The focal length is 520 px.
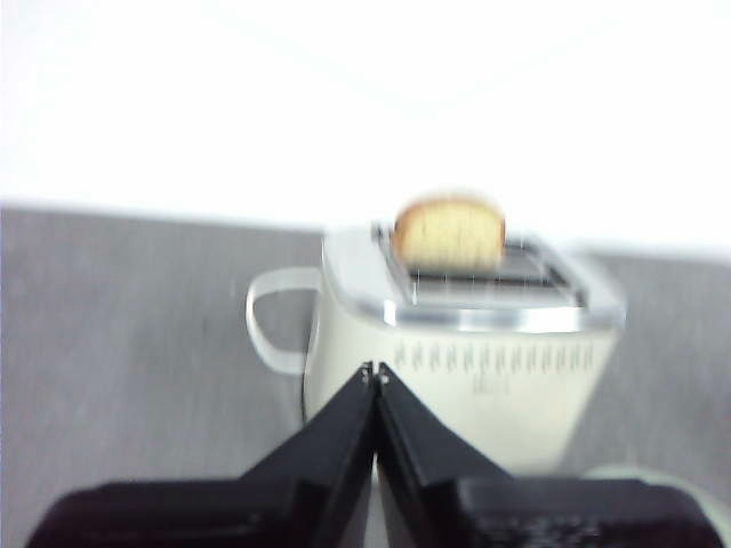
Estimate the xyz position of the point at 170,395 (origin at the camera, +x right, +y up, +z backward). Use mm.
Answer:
(-198, -118, -507)

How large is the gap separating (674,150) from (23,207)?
109.5 centimetres

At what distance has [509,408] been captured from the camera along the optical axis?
0.427 m

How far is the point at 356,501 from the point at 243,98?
2.481 ft

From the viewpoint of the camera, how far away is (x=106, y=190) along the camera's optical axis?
796mm

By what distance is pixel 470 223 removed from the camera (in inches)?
18.01

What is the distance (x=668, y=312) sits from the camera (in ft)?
2.737

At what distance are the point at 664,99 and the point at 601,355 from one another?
2.221ft

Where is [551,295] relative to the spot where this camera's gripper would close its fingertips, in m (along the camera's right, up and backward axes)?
(0.146, 0.010, -0.297)

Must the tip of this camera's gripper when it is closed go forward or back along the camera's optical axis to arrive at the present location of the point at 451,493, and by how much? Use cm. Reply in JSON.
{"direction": "back", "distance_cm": 7.6}

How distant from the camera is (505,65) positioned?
816 millimetres

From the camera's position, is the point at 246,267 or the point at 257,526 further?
the point at 246,267

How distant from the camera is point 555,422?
1.487ft

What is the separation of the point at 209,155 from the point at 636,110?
0.720 metres

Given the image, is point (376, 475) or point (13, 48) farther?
point (13, 48)

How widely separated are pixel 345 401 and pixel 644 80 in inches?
37.79

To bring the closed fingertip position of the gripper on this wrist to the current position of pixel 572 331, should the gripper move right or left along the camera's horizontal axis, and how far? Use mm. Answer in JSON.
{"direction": "right", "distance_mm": 153}

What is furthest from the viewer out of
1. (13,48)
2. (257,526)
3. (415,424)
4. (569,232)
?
(569,232)

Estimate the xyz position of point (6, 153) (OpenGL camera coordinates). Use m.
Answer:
(-0.525, 0.173, -0.741)

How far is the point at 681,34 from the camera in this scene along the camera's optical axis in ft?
2.760

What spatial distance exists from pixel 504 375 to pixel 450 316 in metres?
0.073

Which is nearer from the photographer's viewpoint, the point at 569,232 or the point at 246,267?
the point at 246,267

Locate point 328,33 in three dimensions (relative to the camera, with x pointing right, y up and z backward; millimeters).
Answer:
(-65, 345, -744)

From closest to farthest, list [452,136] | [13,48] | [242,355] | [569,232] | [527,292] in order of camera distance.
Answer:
1. [527,292]
2. [242,355]
3. [13,48]
4. [452,136]
5. [569,232]

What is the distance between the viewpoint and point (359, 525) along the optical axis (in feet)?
0.332

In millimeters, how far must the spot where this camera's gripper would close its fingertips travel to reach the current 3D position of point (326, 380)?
298

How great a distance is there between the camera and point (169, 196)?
32.25 inches
